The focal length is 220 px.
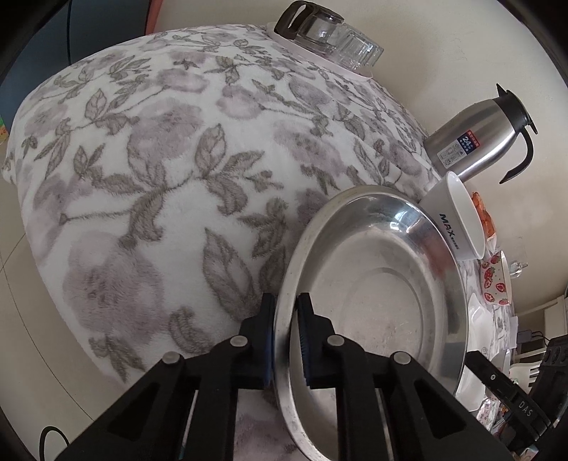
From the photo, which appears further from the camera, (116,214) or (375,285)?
(375,285)

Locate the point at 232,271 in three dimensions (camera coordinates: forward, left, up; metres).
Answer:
(0.127, 0.030, -0.016)

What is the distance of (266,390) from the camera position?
110mm

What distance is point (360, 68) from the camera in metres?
0.346

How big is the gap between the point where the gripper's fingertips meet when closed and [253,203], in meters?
0.068

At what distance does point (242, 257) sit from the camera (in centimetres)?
13.3

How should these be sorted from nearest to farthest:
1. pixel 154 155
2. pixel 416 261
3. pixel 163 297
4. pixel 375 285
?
1. pixel 163 297
2. pixel 154 155
3. pixel 375 285
4. pixel 416 261

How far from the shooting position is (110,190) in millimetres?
109

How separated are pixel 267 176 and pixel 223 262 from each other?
76 mm

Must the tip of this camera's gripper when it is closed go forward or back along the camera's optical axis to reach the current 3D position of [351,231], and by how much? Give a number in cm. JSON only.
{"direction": "forward", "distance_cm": 3.6}

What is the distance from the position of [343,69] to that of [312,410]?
0.500 meters

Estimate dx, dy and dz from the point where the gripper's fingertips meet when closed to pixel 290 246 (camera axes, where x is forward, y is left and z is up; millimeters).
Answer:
(18, -5, 33)

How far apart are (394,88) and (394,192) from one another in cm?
50.0

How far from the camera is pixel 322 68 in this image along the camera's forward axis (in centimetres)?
30.1

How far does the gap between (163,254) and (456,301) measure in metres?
0.281

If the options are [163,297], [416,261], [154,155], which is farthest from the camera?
[416,261]

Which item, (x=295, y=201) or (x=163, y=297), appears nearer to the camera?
(x=163, y=297)

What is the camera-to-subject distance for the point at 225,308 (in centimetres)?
11.8

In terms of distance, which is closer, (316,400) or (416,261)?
(316,400)

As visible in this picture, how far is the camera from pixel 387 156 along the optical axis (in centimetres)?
24.9

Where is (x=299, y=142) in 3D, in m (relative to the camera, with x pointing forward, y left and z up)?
(0.189, -0.015, 0.096)

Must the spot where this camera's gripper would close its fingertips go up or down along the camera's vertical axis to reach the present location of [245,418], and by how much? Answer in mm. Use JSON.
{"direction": "down", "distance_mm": 70}

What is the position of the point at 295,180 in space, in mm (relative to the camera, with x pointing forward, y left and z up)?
(171, -10, 51)

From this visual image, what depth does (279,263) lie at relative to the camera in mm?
141

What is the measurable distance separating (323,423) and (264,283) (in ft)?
0.345

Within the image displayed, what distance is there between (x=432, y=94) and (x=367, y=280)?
0.572 m

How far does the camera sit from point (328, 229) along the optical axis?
141mm
